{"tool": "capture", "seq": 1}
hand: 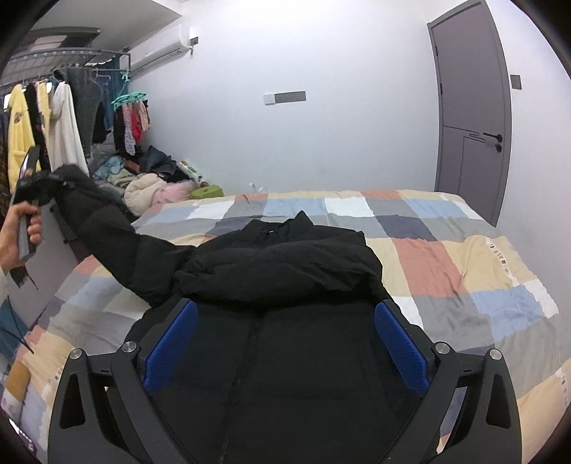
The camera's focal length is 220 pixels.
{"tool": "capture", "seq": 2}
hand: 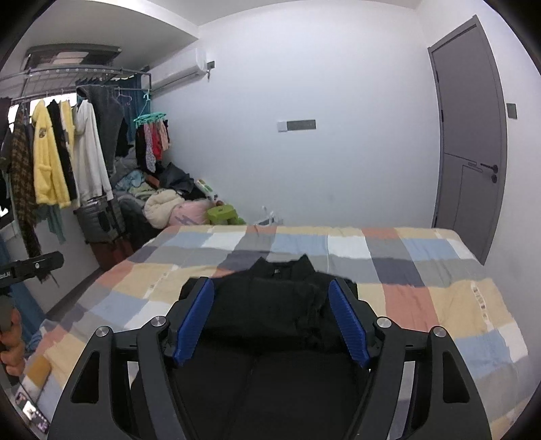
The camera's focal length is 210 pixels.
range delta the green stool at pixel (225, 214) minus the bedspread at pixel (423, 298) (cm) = 130.5
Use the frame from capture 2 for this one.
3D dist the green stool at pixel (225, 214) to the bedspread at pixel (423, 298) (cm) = 159.1
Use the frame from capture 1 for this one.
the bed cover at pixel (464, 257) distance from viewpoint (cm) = 46.3
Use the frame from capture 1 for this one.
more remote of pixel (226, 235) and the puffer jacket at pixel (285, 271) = pixel (226, 235)
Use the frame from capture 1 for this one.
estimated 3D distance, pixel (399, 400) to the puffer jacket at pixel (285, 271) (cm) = 28.6
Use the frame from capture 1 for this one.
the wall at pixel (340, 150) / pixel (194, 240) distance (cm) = 141.7
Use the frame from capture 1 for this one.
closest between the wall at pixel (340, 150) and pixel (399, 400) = pixel (399, 400)
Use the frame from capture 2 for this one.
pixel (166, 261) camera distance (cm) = 85.5
